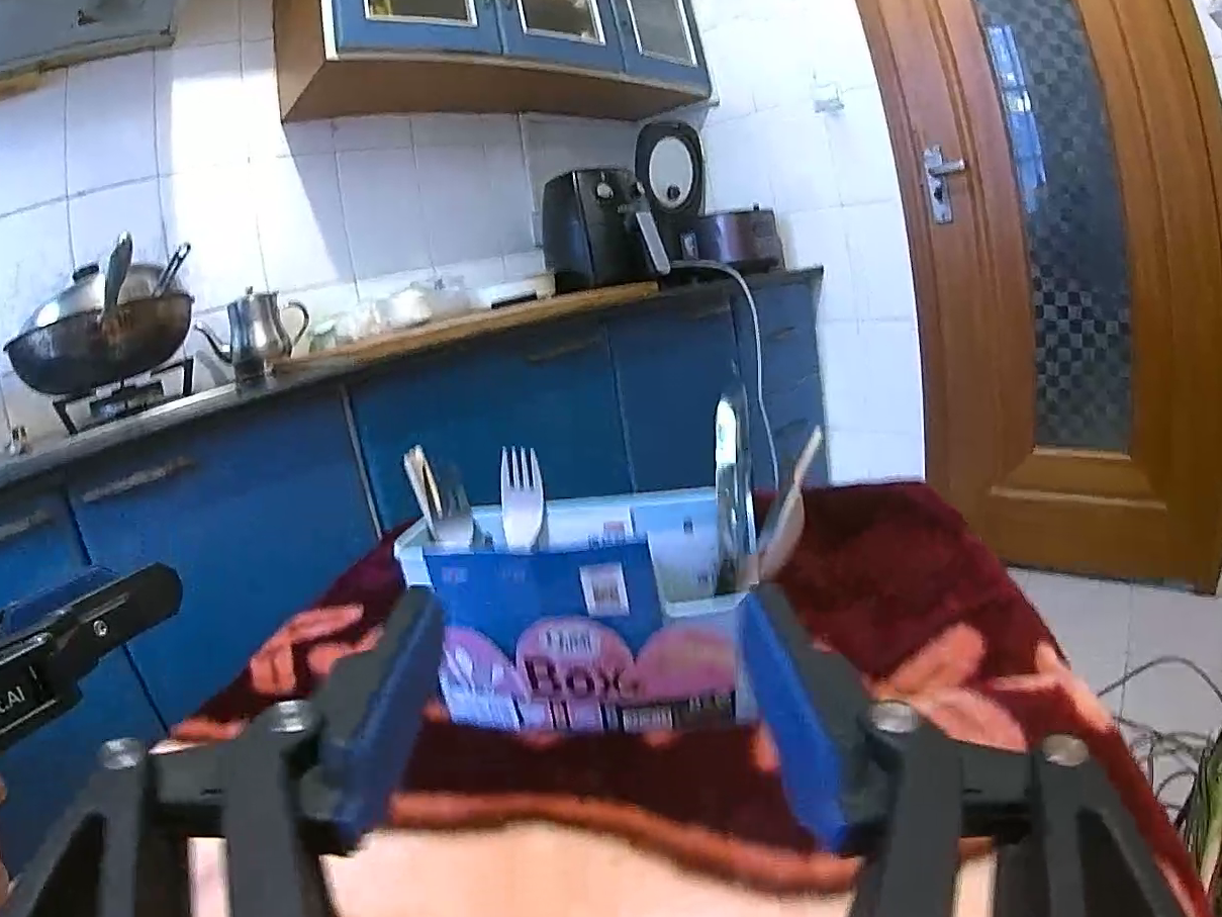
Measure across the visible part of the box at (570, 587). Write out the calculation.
Actual span ~ 13.4 cm
Edge pixels: (562, 500), (585, 731)
Span in pixels = sqrt((585 - 562)**2 + (731 - 500)**2) = 232 px
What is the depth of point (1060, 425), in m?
1.140
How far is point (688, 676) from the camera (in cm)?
29.9
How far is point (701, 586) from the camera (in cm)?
34.6
